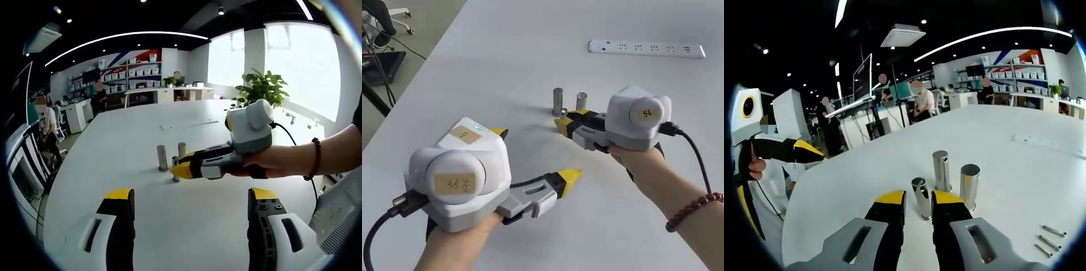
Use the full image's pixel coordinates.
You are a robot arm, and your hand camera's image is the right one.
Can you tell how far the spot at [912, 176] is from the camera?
8.3 inches
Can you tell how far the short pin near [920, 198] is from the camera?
4.3 inches
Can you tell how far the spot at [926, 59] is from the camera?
191.7 inches
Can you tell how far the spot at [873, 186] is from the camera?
7.9 inches
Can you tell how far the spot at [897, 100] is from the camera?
67.9 inches
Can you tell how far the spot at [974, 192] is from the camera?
4.1 inches
